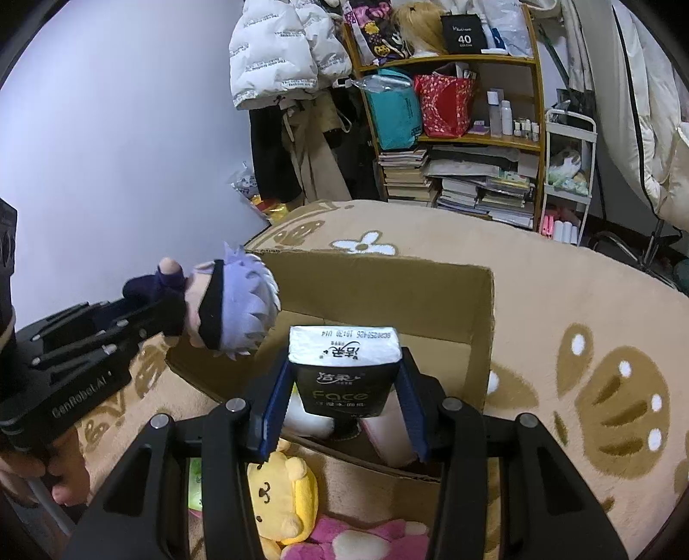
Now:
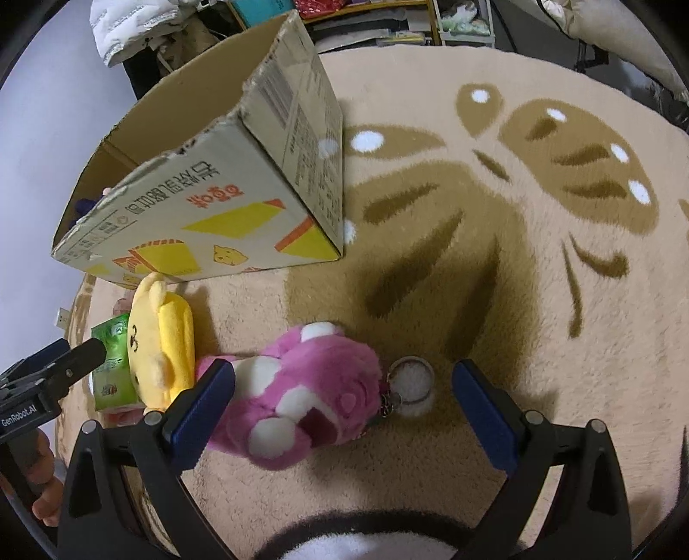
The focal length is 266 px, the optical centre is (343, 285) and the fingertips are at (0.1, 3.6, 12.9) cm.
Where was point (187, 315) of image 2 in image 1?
[316, 488]
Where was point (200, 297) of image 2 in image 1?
[317, 463]
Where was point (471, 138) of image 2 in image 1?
[557, 398]
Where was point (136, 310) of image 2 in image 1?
[270, 471]
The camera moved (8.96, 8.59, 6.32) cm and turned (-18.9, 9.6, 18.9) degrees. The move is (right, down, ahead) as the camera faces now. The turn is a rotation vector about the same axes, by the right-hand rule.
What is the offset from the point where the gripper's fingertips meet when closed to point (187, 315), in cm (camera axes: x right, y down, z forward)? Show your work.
Match in image 1: (316, 488)
Lens distortion: too large to triangulate
Depth by eye ≈ 14.7 cm
Right of the camera ≈ -9.9 cm
Down from the camera ≈ 1.9 cm
Offset = (right, down, depth) - fingertips = (-9.9, 1.9, 14.7) - (0.1, 3.6, 12.9) = (-10.0, -1.7, 1.8) cm
Between the fingers? no
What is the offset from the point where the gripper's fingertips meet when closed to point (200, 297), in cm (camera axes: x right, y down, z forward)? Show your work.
Match in image 1: (317, 463)
Lens distortion: too large to triangulate
Depth by eye ≈ 18.1 cm
Right of the camera ≈ -10.8 cm
Down from the camera ≈ 0.9 cm
Offset = (right, down, depth) - fingertips = (-10.8, 0.9, 18.1) - (0.1, 3.6, 12.9) = (-10.9, -2.7, 5.2) cm
Between the fingers? no
